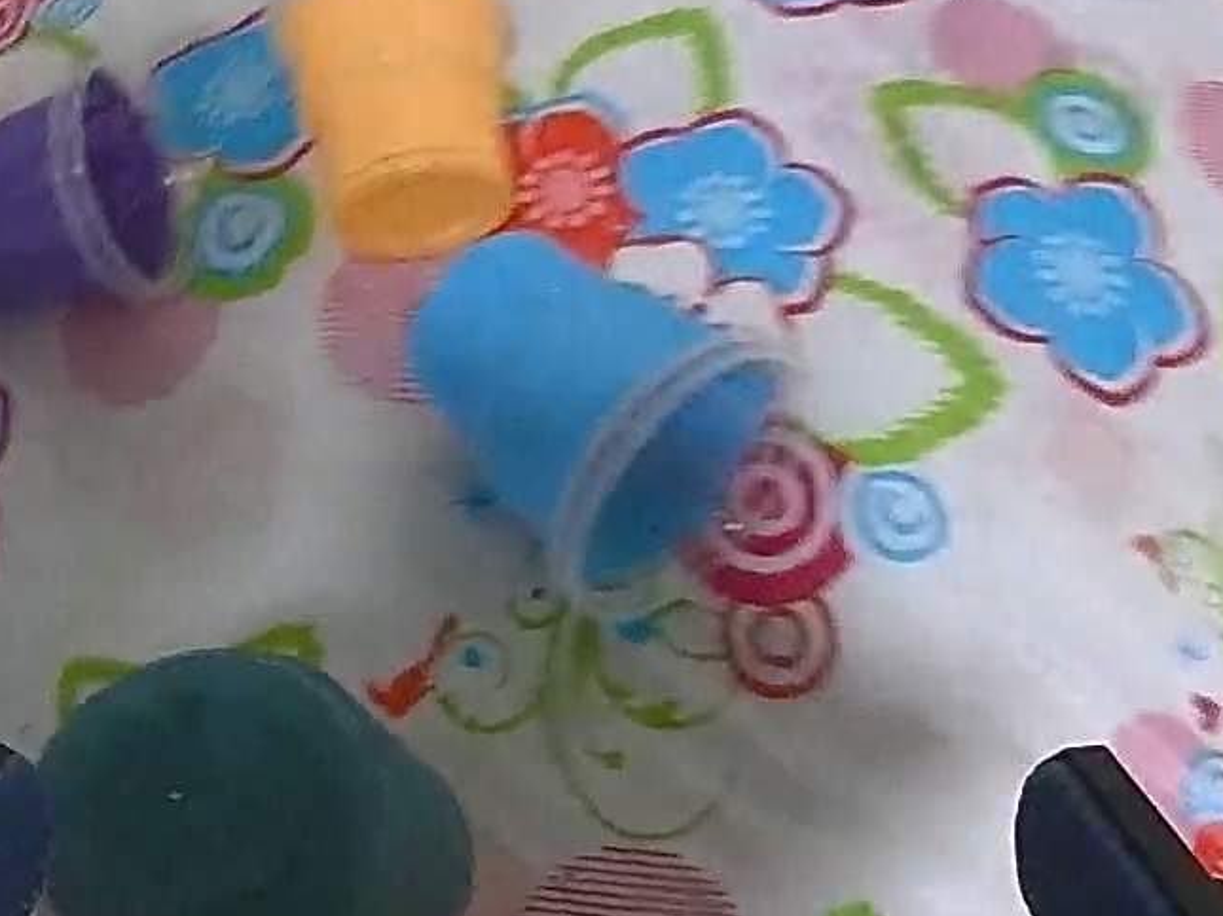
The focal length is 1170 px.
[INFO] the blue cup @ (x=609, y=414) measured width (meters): 0.059
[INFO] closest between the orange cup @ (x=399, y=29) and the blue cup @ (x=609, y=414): blue cup
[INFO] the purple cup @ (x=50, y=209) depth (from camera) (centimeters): 29.9
